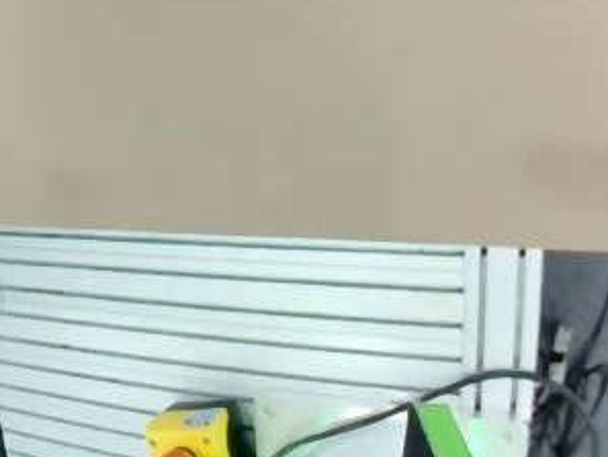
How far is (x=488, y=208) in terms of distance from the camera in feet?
1.387

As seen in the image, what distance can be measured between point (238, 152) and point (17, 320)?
16.28 inches

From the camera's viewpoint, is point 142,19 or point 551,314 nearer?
point 142,19

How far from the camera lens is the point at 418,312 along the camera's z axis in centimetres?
59.9

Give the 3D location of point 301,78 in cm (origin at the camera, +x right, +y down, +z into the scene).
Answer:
(0.0, -8.8, 43.6)

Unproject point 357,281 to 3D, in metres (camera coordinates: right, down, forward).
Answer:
(0.044, 0.043, 0.609)

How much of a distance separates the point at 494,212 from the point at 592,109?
8.2 centimetres

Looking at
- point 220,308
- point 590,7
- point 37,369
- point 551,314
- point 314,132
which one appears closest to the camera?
point 590,7

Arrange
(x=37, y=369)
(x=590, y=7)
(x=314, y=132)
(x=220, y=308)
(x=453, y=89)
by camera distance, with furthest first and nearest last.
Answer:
(x=37, y=369), (x=220, y=308), (x=314, y=132), (x=453, y=89), (x=590, y=7)

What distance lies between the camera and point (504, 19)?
0.391 metres

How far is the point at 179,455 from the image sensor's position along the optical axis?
62.9 centimetres

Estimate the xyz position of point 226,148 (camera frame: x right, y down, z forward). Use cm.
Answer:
(-4.8, -5.0, 46.4)

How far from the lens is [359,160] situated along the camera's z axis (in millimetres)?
439

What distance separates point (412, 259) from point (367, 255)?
3.7 cm

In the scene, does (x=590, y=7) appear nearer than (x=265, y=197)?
Yes

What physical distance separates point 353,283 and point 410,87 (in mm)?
231

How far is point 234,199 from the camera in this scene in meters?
0.471

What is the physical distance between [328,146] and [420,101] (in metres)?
0.062

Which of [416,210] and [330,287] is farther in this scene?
[330,287]

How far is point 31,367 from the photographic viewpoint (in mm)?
758

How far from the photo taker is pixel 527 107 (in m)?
0.400

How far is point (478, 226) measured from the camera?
1.406ft

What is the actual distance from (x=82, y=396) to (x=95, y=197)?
0.324 metres
